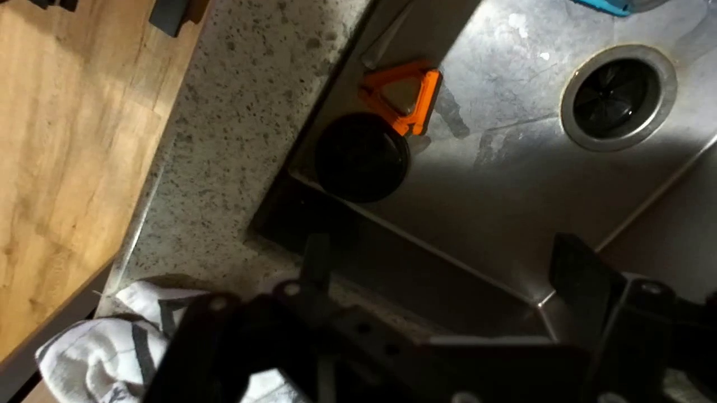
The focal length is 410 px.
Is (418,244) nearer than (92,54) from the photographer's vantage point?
Yes

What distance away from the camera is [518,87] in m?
0.441

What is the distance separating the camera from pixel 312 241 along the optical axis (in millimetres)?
149

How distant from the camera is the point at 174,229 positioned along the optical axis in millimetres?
356

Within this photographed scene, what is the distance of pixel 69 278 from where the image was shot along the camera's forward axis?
159.3 cm

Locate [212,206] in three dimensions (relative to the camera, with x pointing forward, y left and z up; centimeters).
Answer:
(34.3, 12.4, -0.3)

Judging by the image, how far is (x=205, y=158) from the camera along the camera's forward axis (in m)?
0.324

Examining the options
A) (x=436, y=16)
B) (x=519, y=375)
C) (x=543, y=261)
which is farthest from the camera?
(x=543, y=261)

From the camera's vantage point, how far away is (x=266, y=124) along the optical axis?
1.014 feet

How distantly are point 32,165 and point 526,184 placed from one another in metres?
1.551

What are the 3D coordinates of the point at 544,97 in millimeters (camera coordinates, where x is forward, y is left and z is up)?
(444, -197, 114)

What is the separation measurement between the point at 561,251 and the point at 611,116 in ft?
1.245

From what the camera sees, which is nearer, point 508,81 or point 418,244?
point 508,81

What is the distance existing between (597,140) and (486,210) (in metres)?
0.144

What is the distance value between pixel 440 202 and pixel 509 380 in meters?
0.428

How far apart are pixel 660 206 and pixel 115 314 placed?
1.949 ft

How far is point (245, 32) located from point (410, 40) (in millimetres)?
200

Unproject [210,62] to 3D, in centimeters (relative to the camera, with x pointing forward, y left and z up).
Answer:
(29.1, 10.7, 9.9)

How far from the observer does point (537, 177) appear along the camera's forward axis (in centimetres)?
48.6

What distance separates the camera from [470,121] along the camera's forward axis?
0.459m

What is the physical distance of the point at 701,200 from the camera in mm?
428

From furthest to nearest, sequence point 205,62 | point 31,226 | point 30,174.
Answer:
point 31,226, point 30,174, point 205,62

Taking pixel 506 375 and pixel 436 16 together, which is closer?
pixel 506 375
